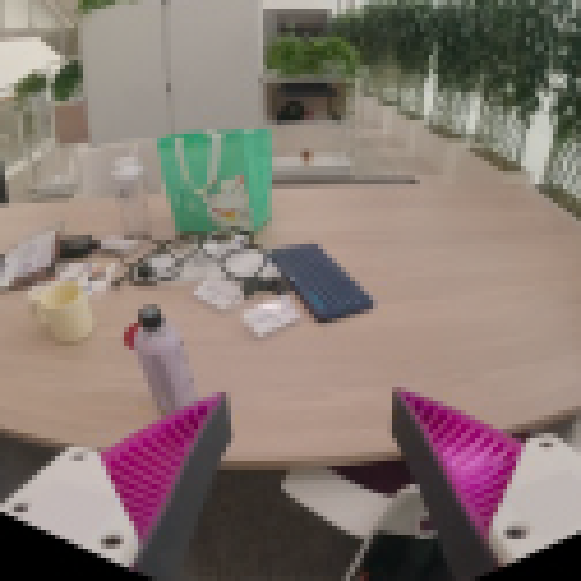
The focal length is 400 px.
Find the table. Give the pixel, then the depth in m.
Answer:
[491, 283], 0.828 m

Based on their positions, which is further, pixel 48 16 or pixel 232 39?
pixel 48 16

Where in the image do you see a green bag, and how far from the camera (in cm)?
[219,182], 96.4 cm

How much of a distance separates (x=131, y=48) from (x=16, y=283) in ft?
8.858

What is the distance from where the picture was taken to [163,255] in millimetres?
950

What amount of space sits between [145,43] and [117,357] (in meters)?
2.990

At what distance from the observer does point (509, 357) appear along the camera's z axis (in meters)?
0.626

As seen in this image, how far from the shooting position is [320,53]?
2922mm

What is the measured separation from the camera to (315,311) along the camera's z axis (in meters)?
0.754

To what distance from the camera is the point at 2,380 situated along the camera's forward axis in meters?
0.581

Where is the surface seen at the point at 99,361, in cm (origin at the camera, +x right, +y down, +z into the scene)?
(-33.8, 13.4, 64.8)

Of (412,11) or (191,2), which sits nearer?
(191,2)

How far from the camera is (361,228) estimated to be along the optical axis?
1.084 metres

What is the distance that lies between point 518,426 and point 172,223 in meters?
1.005

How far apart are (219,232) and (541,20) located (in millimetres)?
2676

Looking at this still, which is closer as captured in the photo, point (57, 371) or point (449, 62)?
point (57, 371)

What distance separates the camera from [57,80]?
9.526 feet

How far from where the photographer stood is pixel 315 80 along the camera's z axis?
3060 mm

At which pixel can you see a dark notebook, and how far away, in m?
(325,283), 0.827 m

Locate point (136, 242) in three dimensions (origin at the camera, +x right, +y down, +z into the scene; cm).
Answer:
(-41.5, -12.0, 101.9)
